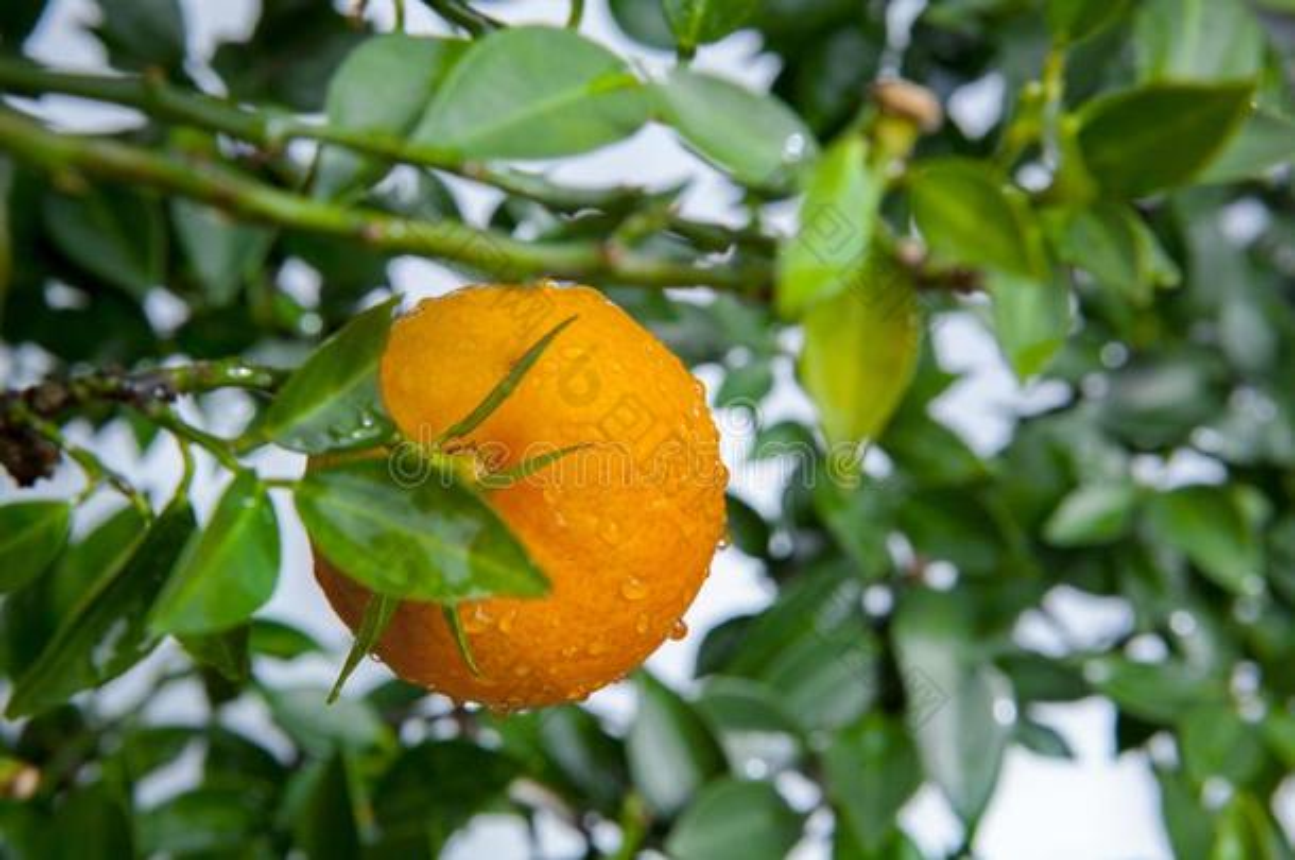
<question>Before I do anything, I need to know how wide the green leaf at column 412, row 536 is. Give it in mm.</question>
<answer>16 millimeters</answer>
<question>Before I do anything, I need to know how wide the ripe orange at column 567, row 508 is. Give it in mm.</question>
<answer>57 millimeters</answer>
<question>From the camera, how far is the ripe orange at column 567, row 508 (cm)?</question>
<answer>35.1 centimeters</answer>
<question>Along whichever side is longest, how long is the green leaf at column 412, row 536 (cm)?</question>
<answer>3.4 centimeters</answer>
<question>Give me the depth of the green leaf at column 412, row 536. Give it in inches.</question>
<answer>12.9 inches</answer>
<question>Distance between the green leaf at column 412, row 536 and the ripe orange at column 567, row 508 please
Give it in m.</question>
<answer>0.030 meters</answer>
